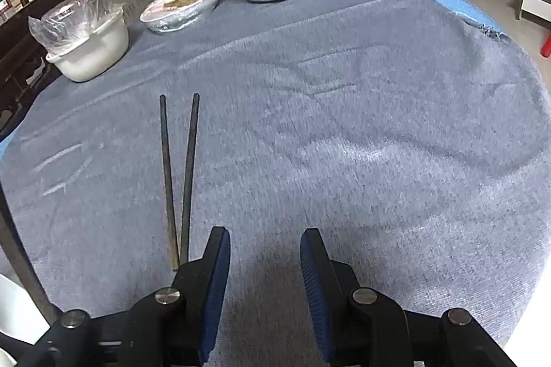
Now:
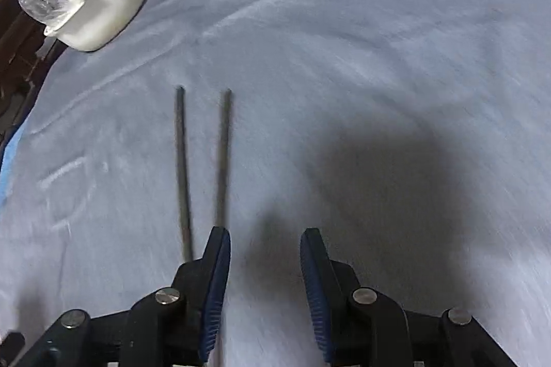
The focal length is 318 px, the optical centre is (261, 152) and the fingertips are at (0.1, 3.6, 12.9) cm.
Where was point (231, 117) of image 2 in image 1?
[199, 108]
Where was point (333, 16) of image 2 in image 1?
[265, 54]
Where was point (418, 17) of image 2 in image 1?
[318, 51]
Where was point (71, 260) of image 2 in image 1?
[63, 210]
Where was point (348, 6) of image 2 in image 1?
[275, 49]
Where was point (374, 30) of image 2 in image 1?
[290, 60]
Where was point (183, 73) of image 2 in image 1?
[165, 89]
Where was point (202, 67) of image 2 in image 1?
[178, 86]
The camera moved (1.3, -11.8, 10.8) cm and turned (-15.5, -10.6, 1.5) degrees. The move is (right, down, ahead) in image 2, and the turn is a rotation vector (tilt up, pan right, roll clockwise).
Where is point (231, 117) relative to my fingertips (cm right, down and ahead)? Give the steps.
In image 1: (199, 108)
Lens distortion: small
With the camera's turn undone = (199, 108) rotated by (15.5, 10.6, -1.5) degrees = (254, 17)
Parallax in y = 17 - 117 = -100 px
Pixels from centre = 17 - 152 = -135 px
Depth = (focal length * move down - pixels from centre * move ahead) / parallax = (318 * (-11.8) - (-135) * 10.8) / (-100) = (-3752.4 - (-1458)) / (-100) = -2294.4 / (-100) = 22.9 cm
Right of the camera = (x - centre x) * depth / focal length = (231 - 261) * 22.9 / 318 = -2.2 cm
Down from the camera = (y - centre y) * depth / focal length = (117 - 152) * 22.9 / 318 = -2.5 cm
Offset = (right, down, depth) - fingertips = (-2.2, -2.5, 22.9) - (0.1, 3.6, 12.9) = (-2.3, -6.1, 10.0) cm
Is that point where the fingertips would close? no
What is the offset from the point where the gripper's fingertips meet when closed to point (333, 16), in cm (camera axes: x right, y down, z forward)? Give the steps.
In image 1: (265, 54)
Lens distortion: too large to triangulate
Depth by eye ≈ 22.9 cm
Right of the camera ≈ 5.6 cm
Down from the camera ≈ -10.7 cm
Offset = (right, down, depth) - fingertips = (5.6, -10.7, 22.9) - (0.1, 3.6, 12.9) = (5.5, -14.3, 10.0) cm
Is that point where the fingertips would close? no
